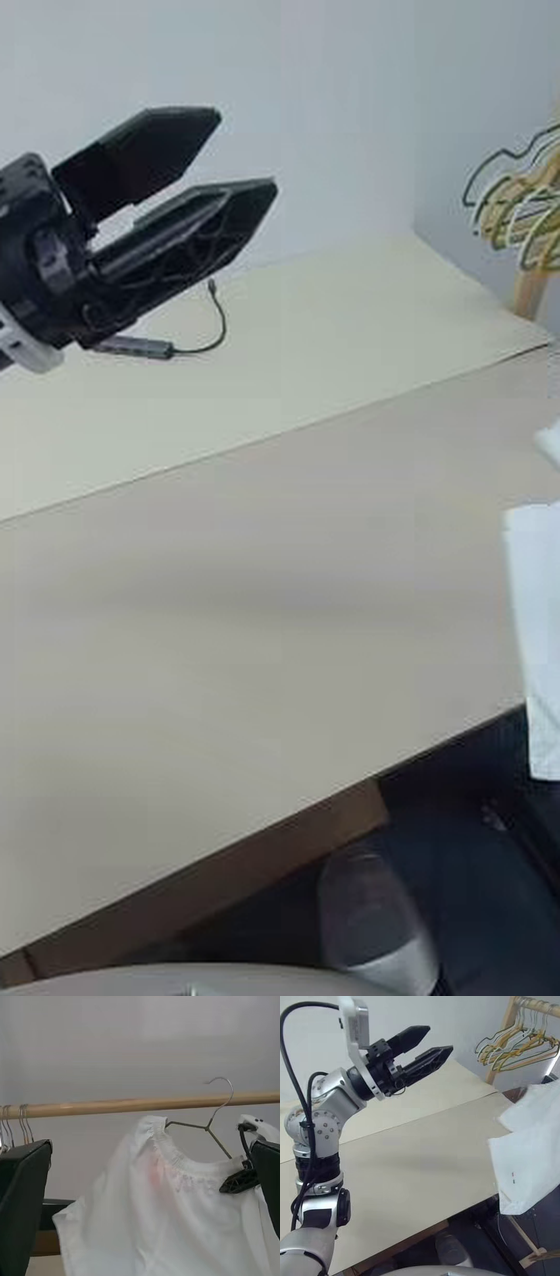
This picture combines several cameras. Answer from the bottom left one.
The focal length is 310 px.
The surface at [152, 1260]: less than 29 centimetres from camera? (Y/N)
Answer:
N
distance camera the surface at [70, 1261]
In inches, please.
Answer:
20.6 inches
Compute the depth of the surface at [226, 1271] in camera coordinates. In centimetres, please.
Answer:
48.0 centimetres
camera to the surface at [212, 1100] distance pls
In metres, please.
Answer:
0.585 metres
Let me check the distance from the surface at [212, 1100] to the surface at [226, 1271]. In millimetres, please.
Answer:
296 millimetres
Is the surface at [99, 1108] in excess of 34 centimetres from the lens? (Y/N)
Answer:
Y
